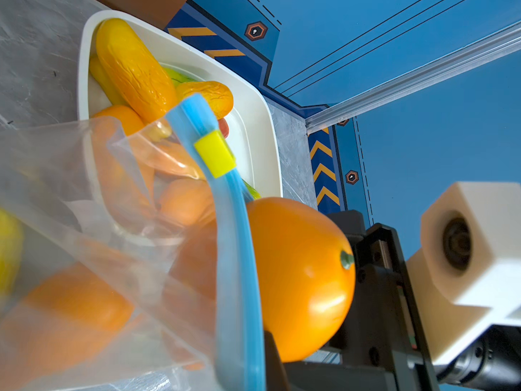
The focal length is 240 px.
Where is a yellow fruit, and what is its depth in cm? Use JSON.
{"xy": [143, 83], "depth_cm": 28.7}
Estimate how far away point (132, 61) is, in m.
0.280
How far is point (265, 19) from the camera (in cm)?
45.8
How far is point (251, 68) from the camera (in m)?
0.587
